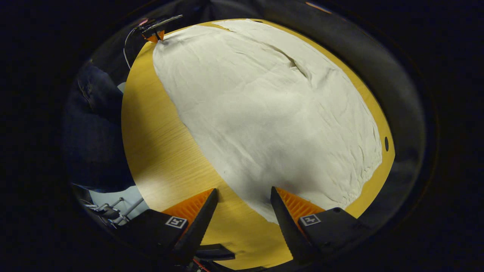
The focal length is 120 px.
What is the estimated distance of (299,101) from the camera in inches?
6.10

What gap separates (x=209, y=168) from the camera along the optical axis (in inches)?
5.63

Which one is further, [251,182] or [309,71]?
[309,71]

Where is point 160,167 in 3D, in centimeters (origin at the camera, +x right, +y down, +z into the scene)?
(-11.9, 4.6, 14.0)

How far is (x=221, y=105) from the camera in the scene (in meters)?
0.154

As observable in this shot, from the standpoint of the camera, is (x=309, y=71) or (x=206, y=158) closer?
(x=206, y=158)

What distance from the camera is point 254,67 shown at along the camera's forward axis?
6.63 inches

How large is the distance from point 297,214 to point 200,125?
15.7cm

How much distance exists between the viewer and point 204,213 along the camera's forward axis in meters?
0.087

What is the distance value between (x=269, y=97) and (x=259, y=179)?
12.4cm

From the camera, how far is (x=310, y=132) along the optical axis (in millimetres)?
148

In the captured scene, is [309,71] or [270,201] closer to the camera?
[270,201]

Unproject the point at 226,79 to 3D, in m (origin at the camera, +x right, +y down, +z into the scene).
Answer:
(-0.024, -0.103, 0.163)

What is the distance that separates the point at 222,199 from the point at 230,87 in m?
0.177

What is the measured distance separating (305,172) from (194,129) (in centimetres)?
16.1

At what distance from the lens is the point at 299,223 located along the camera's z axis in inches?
2.37

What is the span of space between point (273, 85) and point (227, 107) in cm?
8.0

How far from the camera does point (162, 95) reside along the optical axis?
158 millimetres

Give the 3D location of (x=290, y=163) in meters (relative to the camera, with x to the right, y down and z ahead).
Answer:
(0.061, 0.035, 0.141)

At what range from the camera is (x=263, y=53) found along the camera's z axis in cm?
17.7

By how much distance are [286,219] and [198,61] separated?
0.955 ft
